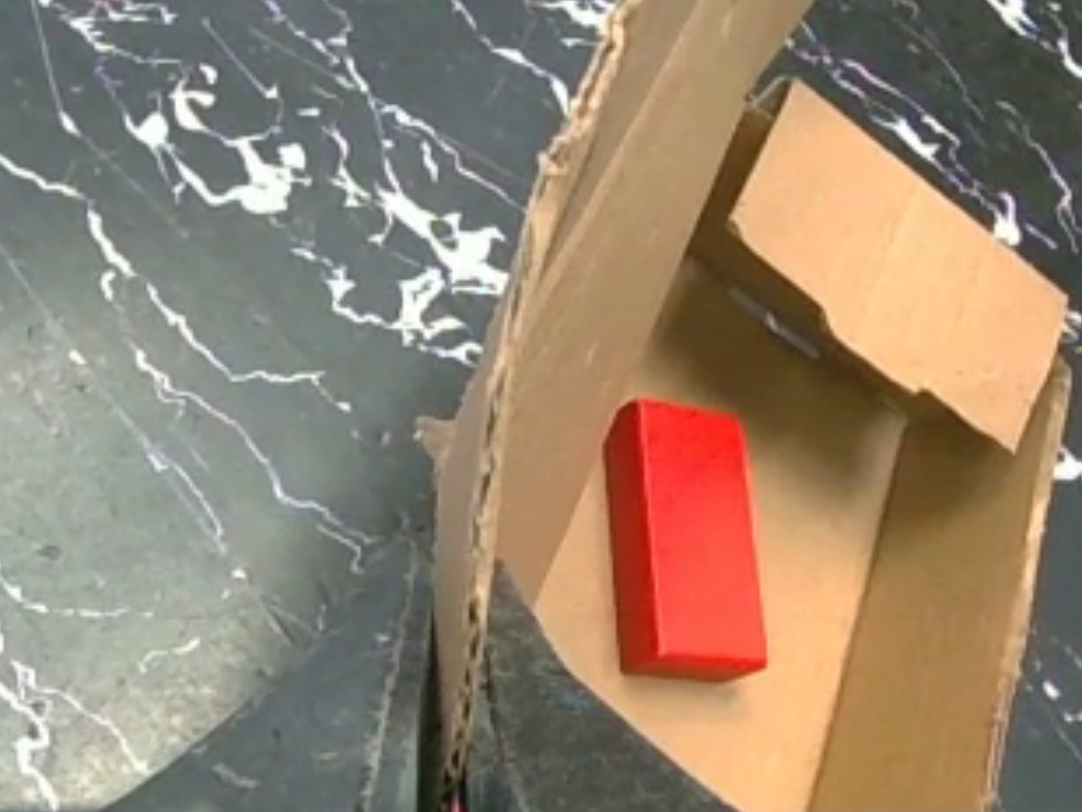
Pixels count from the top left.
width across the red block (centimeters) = 3.1
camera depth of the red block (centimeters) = 29.3
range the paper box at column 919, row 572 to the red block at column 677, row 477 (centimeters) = 6.3
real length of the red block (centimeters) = 5.8
